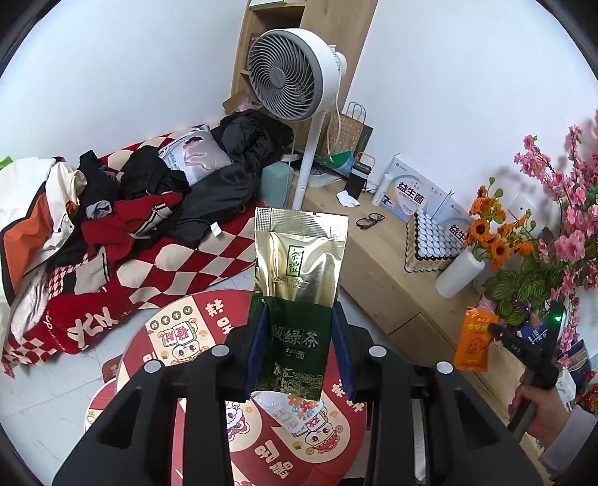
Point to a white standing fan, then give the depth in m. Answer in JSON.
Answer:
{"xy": [295, 78], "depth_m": 0.439}

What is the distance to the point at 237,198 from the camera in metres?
0.76

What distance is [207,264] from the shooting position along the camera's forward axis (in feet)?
2.92

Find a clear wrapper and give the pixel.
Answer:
(287, 411)

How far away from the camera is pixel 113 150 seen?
0.79 meters

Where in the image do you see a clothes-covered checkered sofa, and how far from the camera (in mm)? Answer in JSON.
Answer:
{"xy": [149, 239], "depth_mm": 720}

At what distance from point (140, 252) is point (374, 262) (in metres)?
0.83

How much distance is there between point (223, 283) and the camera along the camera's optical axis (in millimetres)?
1068

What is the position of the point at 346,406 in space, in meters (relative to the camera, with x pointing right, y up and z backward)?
(0.113, -0.365, -0.433)

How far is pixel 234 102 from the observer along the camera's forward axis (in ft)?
3.31

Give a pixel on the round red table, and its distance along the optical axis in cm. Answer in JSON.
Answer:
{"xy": [179, 329], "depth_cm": 47.2}

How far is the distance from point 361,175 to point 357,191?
7.7 centimetres

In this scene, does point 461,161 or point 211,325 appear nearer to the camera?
point 211,325

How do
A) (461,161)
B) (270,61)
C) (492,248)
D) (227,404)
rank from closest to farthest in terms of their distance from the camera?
1. (227,404)
2. (270,61)
3. (492,248)
4. (461,161)

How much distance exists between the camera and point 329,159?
89.6 cm

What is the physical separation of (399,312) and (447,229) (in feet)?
1.27

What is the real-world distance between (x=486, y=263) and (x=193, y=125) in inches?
57.52

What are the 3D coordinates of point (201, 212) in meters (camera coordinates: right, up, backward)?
(-0.337, 0.125, -0.748)

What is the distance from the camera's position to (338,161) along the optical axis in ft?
2.93

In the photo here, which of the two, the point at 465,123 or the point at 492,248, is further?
the point at 465,123

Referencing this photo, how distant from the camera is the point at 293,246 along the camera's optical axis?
0.12 meters
